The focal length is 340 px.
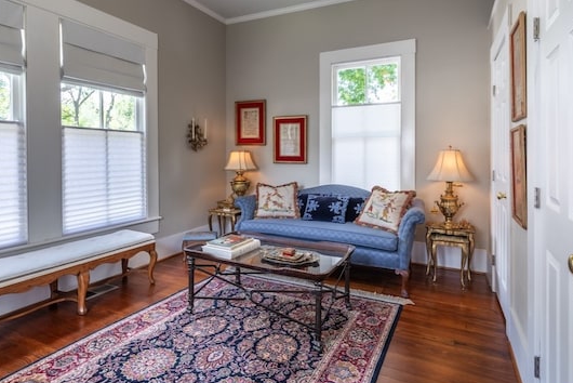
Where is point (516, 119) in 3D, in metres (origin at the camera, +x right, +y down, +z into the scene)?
(1.39, -0.44, 2.02)

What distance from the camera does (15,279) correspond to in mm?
2337

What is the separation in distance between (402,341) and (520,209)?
111 centimetres

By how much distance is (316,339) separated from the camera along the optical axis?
2.25m

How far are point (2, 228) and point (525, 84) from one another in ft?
12.1

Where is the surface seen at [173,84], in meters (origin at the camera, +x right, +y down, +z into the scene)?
(-1.35, -1.28, 4.22)

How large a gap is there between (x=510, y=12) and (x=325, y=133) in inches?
94.2

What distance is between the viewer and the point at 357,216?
147 inches

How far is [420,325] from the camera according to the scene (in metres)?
2.46

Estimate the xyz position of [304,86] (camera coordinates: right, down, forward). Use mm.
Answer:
(241, -1378, 4502)

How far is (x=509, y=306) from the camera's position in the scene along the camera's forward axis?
2229mm

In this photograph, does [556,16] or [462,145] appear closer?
[556,16]

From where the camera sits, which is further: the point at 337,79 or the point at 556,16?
the point at 337,79

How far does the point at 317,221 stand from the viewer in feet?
12.5

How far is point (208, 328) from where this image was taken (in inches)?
96.5

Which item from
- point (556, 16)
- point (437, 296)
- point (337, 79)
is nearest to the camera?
point (556, 16)

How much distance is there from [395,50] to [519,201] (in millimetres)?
2610

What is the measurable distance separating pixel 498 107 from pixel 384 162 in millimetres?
1422

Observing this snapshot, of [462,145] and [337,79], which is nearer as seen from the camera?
[462,145]

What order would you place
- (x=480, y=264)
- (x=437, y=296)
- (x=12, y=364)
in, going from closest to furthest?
1. (x=12, y=364)
2. (x=437, y=296)
3. (x=480, y=264)

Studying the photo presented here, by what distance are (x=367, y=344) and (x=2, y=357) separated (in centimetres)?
225

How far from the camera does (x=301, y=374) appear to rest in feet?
6.24

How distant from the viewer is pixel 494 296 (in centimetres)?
290
